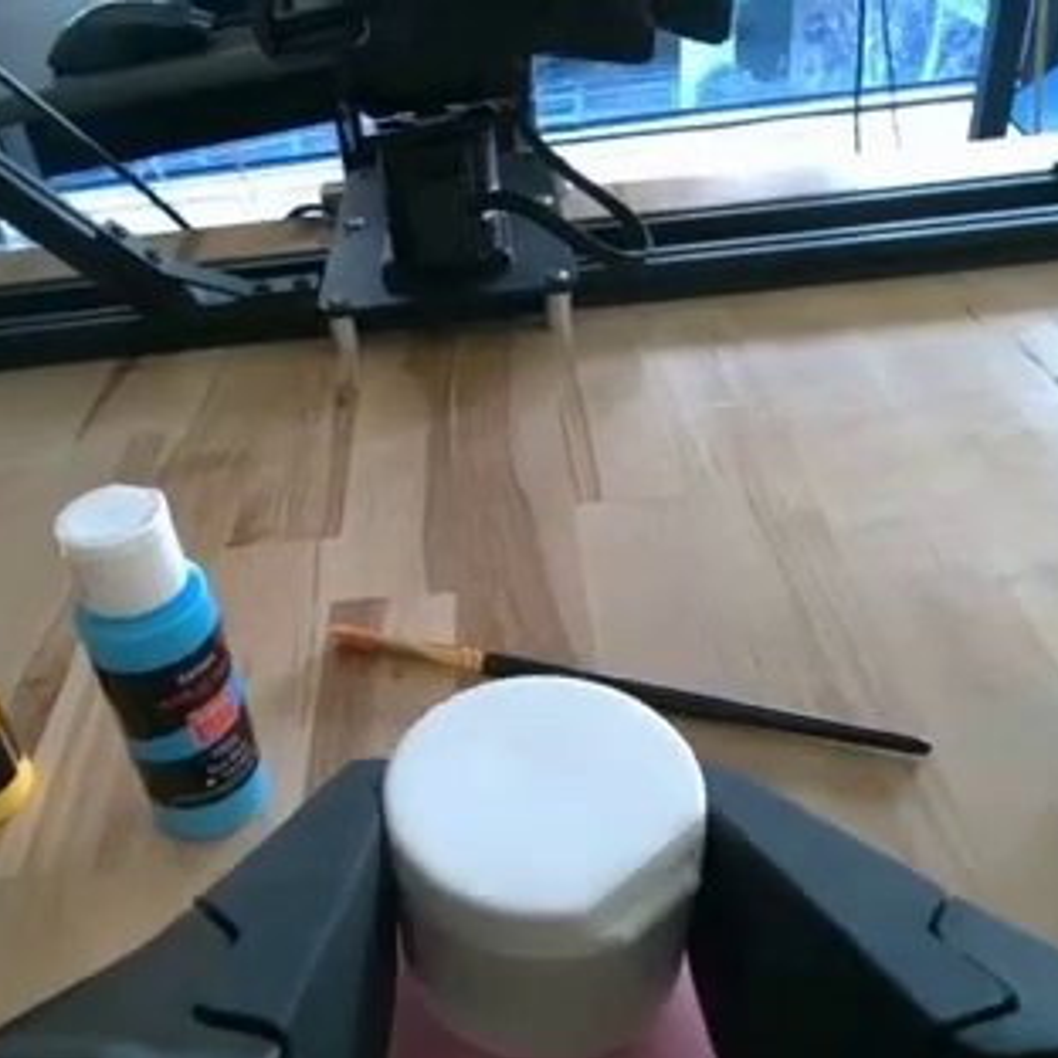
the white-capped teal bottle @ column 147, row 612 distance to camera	260 mm.
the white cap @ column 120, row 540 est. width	25 mm.
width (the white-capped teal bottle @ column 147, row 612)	31 mm.
